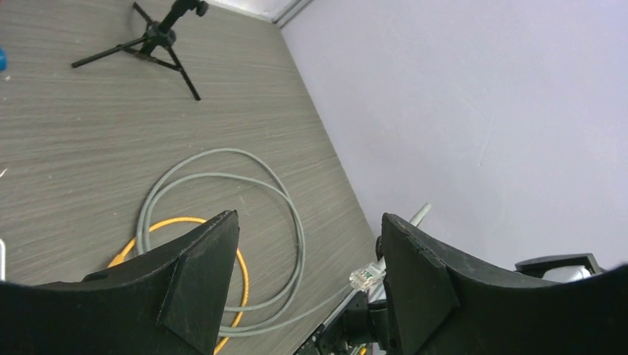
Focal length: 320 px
What is the depth value of the spot at <475, 245> in cm?
76.2cm
What is the depth value of the spot at <101, 173> in cm?
40.3cm
What is the depth value of the spot at <312, 69> in cm?
89.6cm
What is the depth value of the spot at <495, 260> in cm?
74.6cm
What is the depth value of the spot at <582, 257> in cm?
44.3cm
